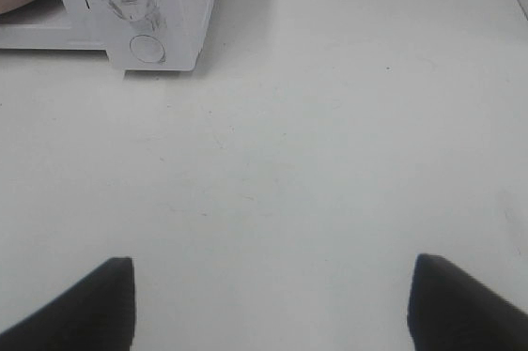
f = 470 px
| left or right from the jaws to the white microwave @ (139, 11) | Left |
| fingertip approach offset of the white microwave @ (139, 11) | 37.5 centimetres |
